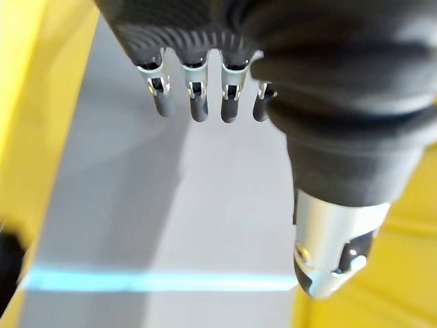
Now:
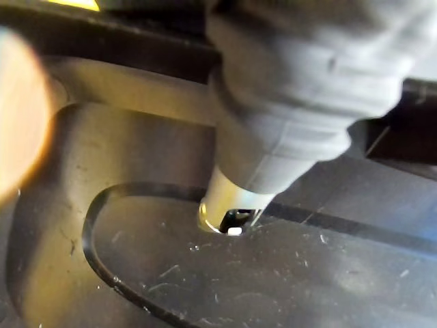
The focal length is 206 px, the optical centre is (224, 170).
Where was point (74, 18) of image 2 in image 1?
out of view
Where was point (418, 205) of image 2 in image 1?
out of view
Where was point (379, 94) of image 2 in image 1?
out of view
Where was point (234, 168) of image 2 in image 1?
moved
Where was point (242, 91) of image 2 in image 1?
moved
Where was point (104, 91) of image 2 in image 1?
out of view
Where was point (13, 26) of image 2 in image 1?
out of view
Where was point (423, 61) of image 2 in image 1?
out of view
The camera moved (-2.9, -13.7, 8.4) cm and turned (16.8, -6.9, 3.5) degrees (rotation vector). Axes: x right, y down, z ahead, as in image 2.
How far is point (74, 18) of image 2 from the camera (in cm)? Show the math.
In image 1: out of view, so can't triangulate
Depth ≈ 16.6 cm
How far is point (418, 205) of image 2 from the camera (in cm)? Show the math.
In image 1: out of view, so can't triangulate
Depth ≈ 13.9 cm
